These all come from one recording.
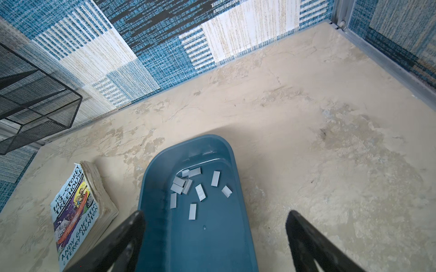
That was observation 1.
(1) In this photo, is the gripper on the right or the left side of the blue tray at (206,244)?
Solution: Right.
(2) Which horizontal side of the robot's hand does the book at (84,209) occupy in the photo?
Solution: Left.
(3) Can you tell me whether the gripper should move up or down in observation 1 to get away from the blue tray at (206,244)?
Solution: Up.
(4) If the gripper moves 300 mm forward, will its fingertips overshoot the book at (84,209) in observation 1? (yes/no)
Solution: Yes.
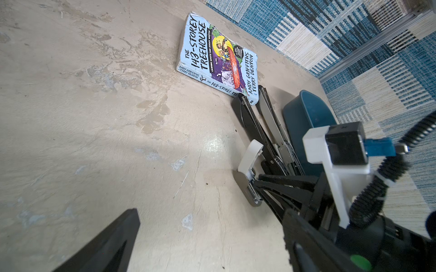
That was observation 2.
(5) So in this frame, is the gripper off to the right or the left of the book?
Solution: Left.
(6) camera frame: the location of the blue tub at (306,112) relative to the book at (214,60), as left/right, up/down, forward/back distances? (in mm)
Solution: 220 mm to the right, 98 mm down and 39 mm forward.
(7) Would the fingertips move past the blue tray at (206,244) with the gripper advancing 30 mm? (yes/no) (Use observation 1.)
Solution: No.
